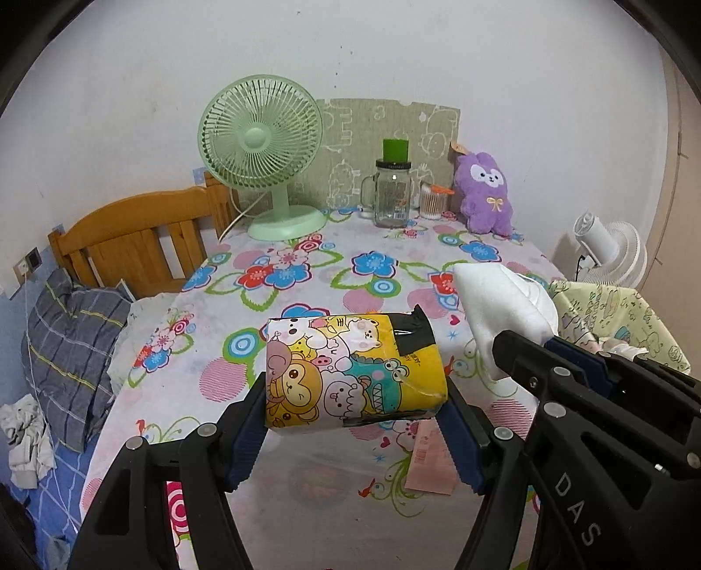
Operator: If I'm facing the camera, should I look to my right or left of the cartoon-printed tissue pack to find the purple plush bunny?
Robot: left
Operator: If a gradient fades the image to black at its top edge, which of the cartoon-printed tissue pack or the purple plush bunny would be dimmed more?
Robot: the purple plush bunny
Operator: Seen from the camera, does reaching the cartoon-printed tissue pack from its right put the hand between the purple plush bunny and the cartoon-printed tissue pack?
Robot: yes
Operator: Dragging both straight at the camera, does the cartoon-printed tissue pack reach it before the purple plush bunny?
Robot: yes
Operator: When carrying the cartoon-printed tissue pack past obstacles, does the arm need more clearance than with the purple plush bunny?
Robot: no
Operator: On a crowded shelf, which would be easier to squeeze into a gap, the cartoon-printed tissue pack or the purple plush bunny?
Robot: the cartoon-printed tissue pack
